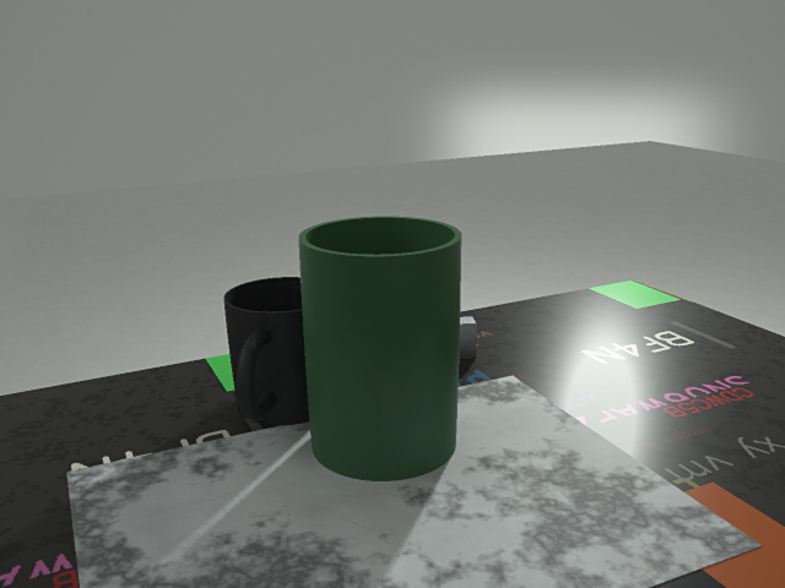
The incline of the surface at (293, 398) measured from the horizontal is 87°.
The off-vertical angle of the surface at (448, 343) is 1°.
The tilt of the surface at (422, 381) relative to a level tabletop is 89°.
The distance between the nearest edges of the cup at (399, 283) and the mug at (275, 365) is 0.005 m.
